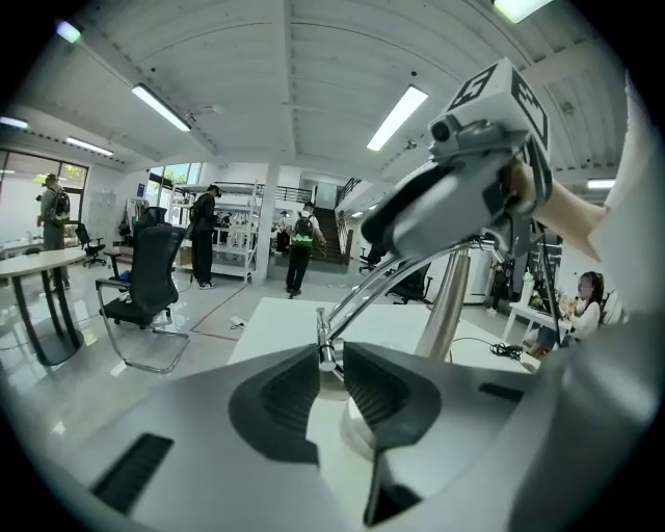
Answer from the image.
Measured from the camera, pixel (460, 233) is 7 cm away.
The estimated distance from pixel (460, 233) to pixel (215, 313) is 220 cm.
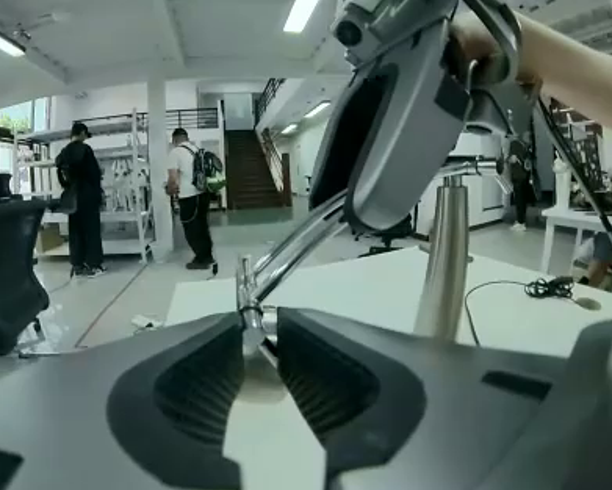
Measured from the camera, pixel (124, 54) is 192 cm away.
The estimated distance from pixel (119, 174) to pixel (171, 235) is 112 cm.
